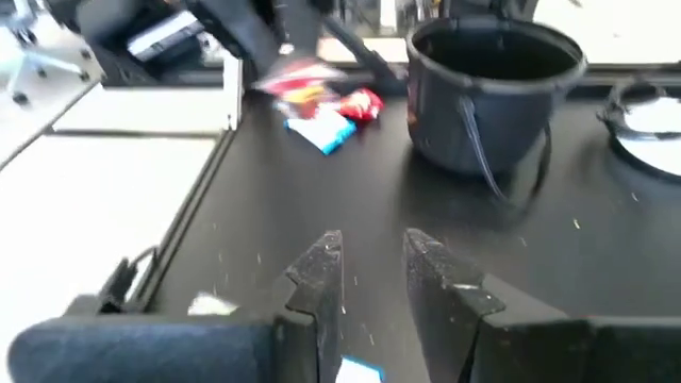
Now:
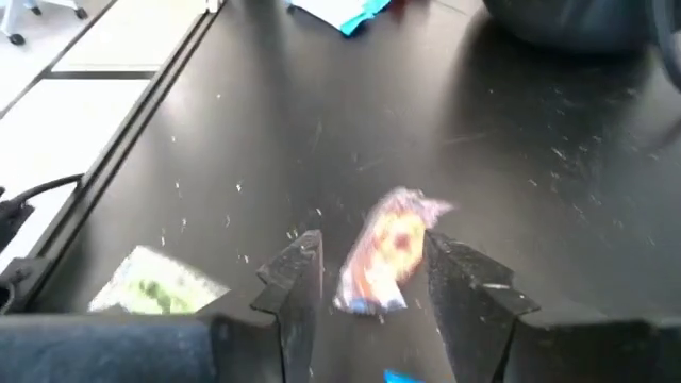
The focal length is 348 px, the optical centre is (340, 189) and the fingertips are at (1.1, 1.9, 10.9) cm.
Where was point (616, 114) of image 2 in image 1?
[486, 211]
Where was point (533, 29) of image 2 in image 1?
[439, 161]
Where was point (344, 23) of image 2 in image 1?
[324, 146]
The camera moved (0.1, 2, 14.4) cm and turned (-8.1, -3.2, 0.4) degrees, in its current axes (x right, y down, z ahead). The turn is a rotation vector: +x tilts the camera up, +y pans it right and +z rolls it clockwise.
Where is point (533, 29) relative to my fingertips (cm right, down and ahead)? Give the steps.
In image 1: (439, 161)
Lens distortion: small
Corrected for the turn = (439, 161) rotated by (8.1, 3.2, -0.4) degrees = (462, 109)
Parallax in y = 109 − 29 = 80 px
Pixels from centre = 109 − 189 = -80 px
Depth = (focal length × move down − pixels from centre × move ahead) / parallax = (348 × 2 − (-80) × 14.4) / 80 = (696 − (-1152)) / 80 = 1848 / 80 = 23.1 cm
Right of the camera ≈ 13.0 cm
Down from the camera ≈ -10.8 cm
From the fingertips = (right, down, depth) − fingertips = (13.0, -10.8, 23.1) − (1.1, 1.9, 10.9) = (11.9, -12.7, 12.2) cm
Between the fingers? no
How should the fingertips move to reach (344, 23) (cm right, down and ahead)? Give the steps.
In image 1: (324, 146)
Lens distortion: small
Corrected for the turn = (324, 146) rotated by (8.1, 3.2, -0.4) degrees = (343, 95)
Parallax in y = 95 − 23 = 72 px
Pixels from centre = 95 − 189 = -94 px
Depth = (focal length × move down − pixels from centre × move ahead) / parallax = (348 × 2 − (-94) × 14.4) / 72 = (696 − (-1353.6)) / 72 = 2049.6 / 72 = 28.5 cm
Right of the camera = (x − centre x) × depth / focal length = (344 − 340) × 28.5 / 348 = 0.3 cm
Down from the camera = (y − centre y) × depth / focal length = (23 − 189) × 28.5 / 348 = -13.6 cm
From the fingertips = (right, down, depth) − fingertips = (0.3, -13.6, 28.5) − (1.1, 1.9, 10.9) = (-0.8, -15.5, 17.6) cm
Between the fingers? no
